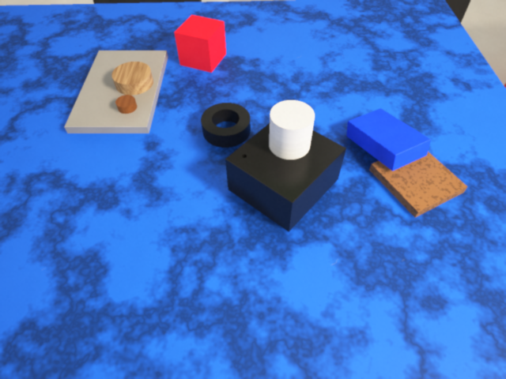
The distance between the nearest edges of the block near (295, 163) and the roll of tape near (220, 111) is 3.4cm.
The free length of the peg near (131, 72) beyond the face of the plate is 1.7cm.
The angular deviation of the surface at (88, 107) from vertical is 90°.
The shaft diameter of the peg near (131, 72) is 4.9cm.
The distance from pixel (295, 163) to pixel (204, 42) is 23.7cm.
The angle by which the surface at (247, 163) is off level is 0°.
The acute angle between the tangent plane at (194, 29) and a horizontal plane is 0°.
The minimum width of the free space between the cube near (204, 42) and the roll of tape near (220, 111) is 9.0cm.
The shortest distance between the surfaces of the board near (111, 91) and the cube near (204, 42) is 2.0cm.
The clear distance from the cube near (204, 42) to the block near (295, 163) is 16.5cm.
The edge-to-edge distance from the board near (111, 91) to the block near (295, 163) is 13.0cm.
